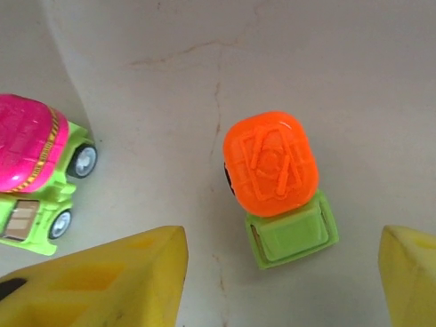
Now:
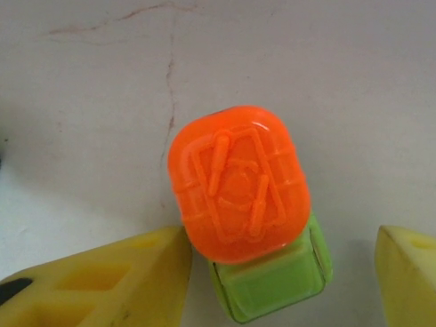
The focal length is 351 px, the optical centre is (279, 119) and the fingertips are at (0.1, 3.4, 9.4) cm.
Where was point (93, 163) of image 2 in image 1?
[161, 157]
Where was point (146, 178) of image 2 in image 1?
[199, 168]
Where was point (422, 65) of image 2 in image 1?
[408, 85]
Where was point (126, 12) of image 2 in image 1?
[186, 48]
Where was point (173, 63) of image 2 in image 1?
[220, 85]
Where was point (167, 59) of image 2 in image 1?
[215, 81]
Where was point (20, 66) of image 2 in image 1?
[110, 87]
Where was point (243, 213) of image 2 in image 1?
[273, 180]
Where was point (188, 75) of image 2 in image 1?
[230, 93]
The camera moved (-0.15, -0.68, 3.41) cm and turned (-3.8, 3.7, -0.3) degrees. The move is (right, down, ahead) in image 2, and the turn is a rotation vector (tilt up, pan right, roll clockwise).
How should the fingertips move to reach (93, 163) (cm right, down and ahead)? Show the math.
Same point in image 1: (161, 157)
Lens distortion: small
Corrected for the turn = (161, 157) rotated by (3.8, -3.7, 0.3) degrees = (136, 134)
Parallax in x = 136 - 93 = 43 px
Pixels from centre = 136 - 279 = -143 px
Depth = (focal length * move right - pixels from centre * move ahead) / parallax = (351 * (-0.15) - (-143) * 3.41) / 43 = (-52.65 - (-487.63)) / 43 = 434.98 / 43 = 10.1 cm
Right of the camera = (x - centre x) * depth / focal length = (93 - 279) * 10.1 / 351 = -5.4 cm
Down from the camera = (y - centre y) * depth / focal length = (163 - 119) * 10.1 / 351 = 1.3 cm
From the fingertips = (right, down, depth) - fingertips = (-5.4, 1.3, 10.1) - (0.1, 3.4, 9.4) = (-5.5, -2.1, 0.7) cm
Between the fingers? no
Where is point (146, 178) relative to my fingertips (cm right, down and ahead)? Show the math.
Same point in image 1: (199, 168)
Lens distortion: small
Corrected for the turn = (199, 168) rotated by (3.8, -3.7, 0.3) degrees = (175, 145)
Parallax in y = 145 - 178 = -33 px
Pixels from centre = 145 - 119 = 26 px
Depth = (focal length * move down - pixels from centre * move ahead) / parallax = (351 * (-0.68) - 26 * 3.41) / (-33) = (-238.68 - 88.66) / (-33) = -327.34 / (-33) = 9.9 cm
Right of the camera = (x - centre x) * depth / focal length = (146 - 279) * 9.9 / 351 = -3.8 cm
Down from the camera = (y - centre y) * depth / focal length = (178 - 119) * 9.9 / 351 = 1.7 cm
From the fingertips = (right, down, depth) - fingertips = (-3.8, 1.7, 9.9) - (0.1, 3.4, 9.4) = (-3.9, -1.7, 0.5) cm
Between the fingers? maybe
